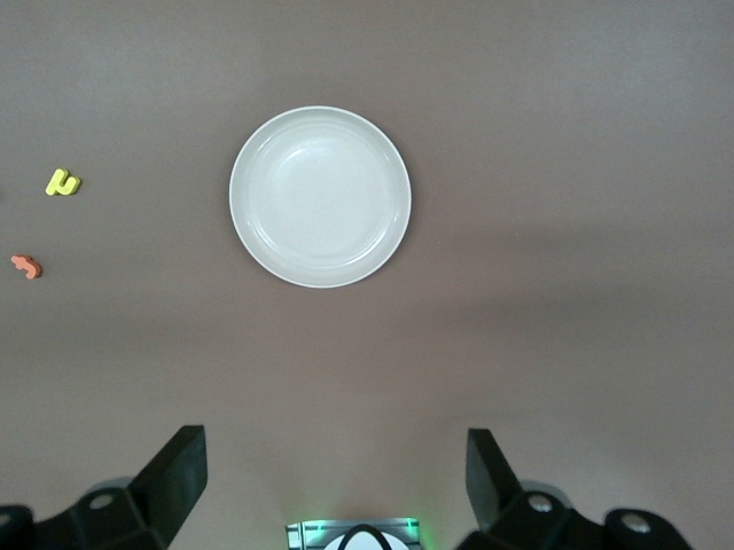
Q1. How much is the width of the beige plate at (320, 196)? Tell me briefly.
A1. Best guess: 19.9 centimetres.

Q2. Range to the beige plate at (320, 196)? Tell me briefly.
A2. It's about 50.5 centimetres away.

